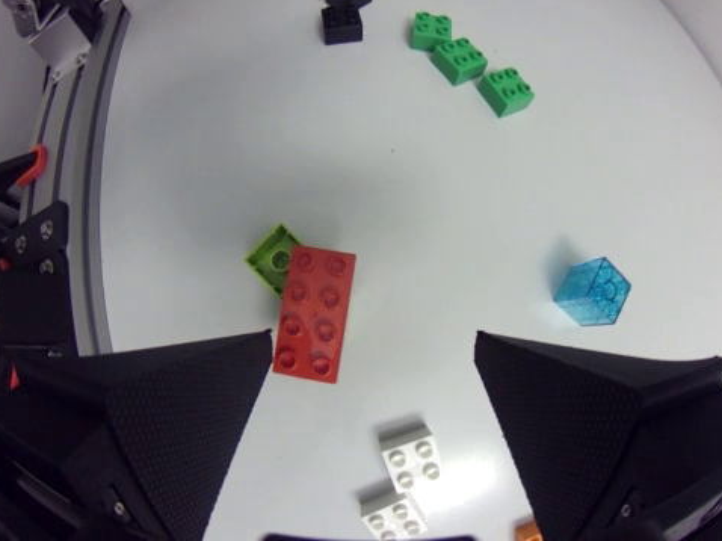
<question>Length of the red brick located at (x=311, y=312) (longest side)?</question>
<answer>6.2 cm</answer>
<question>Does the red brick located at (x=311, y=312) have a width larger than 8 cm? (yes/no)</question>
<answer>no</answer>
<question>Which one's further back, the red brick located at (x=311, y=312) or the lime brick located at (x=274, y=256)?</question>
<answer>the lime brick</answer>
